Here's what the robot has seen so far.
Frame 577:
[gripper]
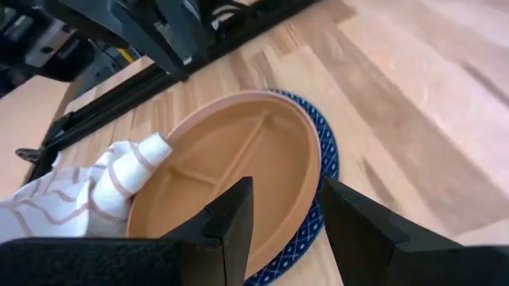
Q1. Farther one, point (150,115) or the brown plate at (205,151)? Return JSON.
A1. {"answer": "point (150,115)"}

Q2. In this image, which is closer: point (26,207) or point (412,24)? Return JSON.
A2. {"answer": "point (26,207)"}

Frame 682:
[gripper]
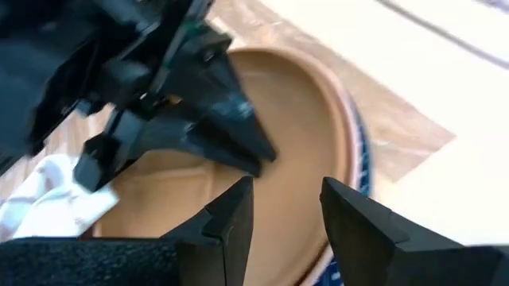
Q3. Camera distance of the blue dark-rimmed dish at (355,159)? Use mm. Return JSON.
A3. {"answer_mm": 123}

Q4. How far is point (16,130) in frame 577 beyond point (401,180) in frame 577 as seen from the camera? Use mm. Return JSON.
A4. {"answer_mm": 522}

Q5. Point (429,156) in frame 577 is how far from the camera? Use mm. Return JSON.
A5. {"answer_mm": 202}

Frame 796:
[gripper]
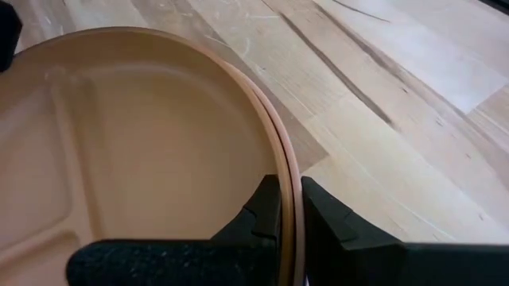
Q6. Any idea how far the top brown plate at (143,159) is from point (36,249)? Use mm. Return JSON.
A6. {"answer_mm": 69}

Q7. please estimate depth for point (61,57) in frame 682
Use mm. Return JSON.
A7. {"answer_mm": 94}

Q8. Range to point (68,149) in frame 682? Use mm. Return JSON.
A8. {"answer_mm": 354}

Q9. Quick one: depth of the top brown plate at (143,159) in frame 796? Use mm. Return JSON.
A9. {"answer_mm": 137}

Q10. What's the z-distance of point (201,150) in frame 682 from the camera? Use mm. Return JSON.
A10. {"answer_mm": 154}

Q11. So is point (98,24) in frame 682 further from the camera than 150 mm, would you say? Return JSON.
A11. {"answer": false}

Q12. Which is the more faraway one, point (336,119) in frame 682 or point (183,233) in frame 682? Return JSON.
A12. {"answer": "point (336,119) in frame 682"}

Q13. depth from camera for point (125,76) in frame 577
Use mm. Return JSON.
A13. {"answer_mm": 549}

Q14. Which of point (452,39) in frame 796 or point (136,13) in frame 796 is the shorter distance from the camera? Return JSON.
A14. {"answer": "point (452,39) in frame 796"}

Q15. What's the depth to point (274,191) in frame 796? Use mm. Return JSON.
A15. {"answer_mm": 88}

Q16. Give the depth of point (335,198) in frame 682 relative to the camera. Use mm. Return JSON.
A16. {"answer_mm": 86}

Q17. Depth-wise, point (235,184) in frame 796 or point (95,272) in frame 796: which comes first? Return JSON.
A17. {"answer": "point (95,272) in frame 796"}

